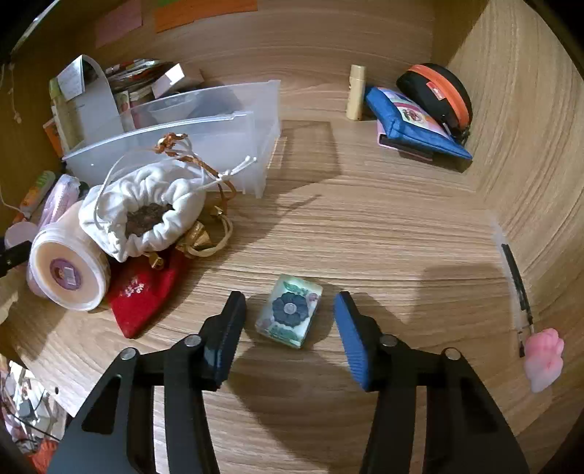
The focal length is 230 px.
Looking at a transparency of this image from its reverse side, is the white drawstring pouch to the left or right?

Right.

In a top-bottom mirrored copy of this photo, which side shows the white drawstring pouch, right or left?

Left.

